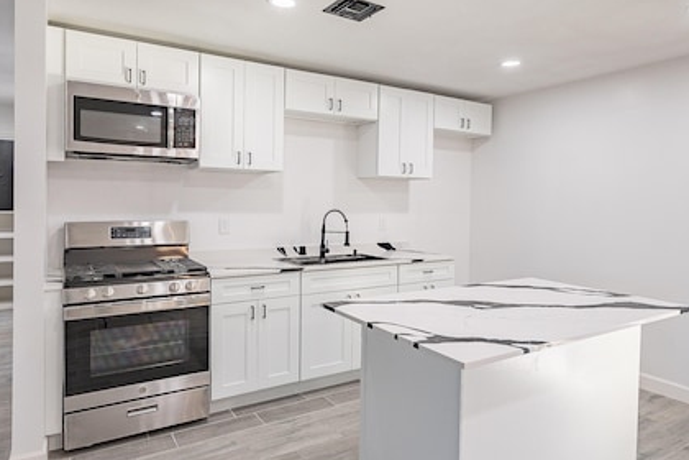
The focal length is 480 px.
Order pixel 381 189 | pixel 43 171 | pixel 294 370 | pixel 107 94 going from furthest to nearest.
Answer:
1. pixel 381 189
2. pixel 294 370
3. pixel 107 94
4. pixel 43 171

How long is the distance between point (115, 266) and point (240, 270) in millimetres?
768

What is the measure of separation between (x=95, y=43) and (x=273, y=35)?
1.06 meters

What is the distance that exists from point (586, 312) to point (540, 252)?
2456mm

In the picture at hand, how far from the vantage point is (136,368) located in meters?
2.80

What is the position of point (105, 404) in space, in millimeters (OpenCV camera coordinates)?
(-1312, 956, 2703)

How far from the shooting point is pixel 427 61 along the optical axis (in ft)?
11.6

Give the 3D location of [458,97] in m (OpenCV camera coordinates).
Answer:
(1.14, -1.32, 4.71)

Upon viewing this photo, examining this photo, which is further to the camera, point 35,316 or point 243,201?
point 243,201

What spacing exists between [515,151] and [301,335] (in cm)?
271

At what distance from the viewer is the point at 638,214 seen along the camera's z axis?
3607mm

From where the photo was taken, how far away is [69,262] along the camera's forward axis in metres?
3.09

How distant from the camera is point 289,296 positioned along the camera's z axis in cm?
332

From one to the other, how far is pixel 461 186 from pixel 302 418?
2917 millimetres

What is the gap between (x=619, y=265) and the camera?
3.76 meters

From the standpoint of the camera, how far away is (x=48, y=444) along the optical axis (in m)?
2.68

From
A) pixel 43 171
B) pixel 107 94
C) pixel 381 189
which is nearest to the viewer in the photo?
pixel 43 171

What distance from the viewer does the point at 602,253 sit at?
3867 millimetres

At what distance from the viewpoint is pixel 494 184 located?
15.7 ft

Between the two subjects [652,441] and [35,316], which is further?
[652,441]

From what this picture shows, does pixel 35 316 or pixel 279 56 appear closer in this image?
pixel 35 316

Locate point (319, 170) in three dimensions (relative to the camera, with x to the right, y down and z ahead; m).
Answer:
(-0.22, -0.52, 4.10)

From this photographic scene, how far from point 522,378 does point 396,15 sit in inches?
78.1
